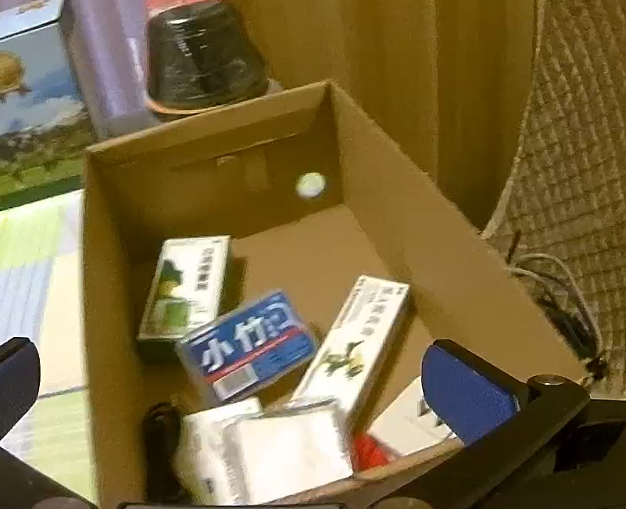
Question: Say the depth of the blue carton at <243, 352>. Measure in inches.
Answer: 15.0 in

Question: camera to the point at <588, 216> distance pls
Measure in inches.
Answer: 30.6 in

Question: camera to the box at <395, 171> longer than camera to the point at <242, 125>? Yes or no?
Answer: no

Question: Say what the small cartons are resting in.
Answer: An open cardboard box.

Question: I'd like to know the distance between the blue carton at <243, 352> and the long white carton at <354, 352>. Measure in inches.
Answer: 2.9 in

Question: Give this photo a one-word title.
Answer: Cartons

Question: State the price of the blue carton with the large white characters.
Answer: Can't tell from the photo.

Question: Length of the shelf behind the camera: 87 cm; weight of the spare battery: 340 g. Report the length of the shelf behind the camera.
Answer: 87 cm.

